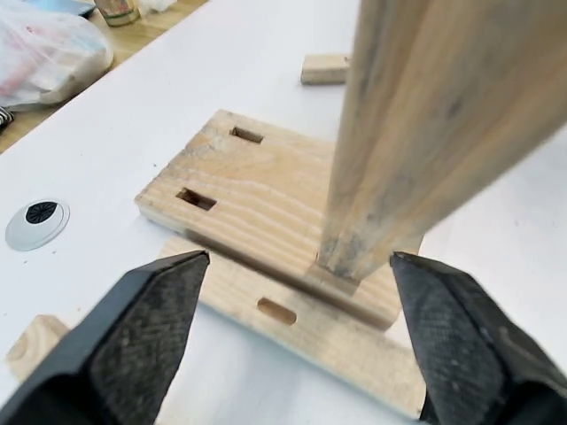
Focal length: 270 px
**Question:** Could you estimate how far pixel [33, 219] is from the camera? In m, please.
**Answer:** Somewhere near 0.264 m.

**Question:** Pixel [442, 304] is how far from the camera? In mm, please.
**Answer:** About 66 mm.

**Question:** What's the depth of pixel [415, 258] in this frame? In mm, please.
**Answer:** Close to 83 mm.

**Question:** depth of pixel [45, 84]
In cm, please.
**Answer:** It's 36.3 cm away.

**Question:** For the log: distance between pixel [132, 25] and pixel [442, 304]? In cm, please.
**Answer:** Around 67.6 cm.

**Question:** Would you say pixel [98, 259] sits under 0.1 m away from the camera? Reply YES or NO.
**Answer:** NO

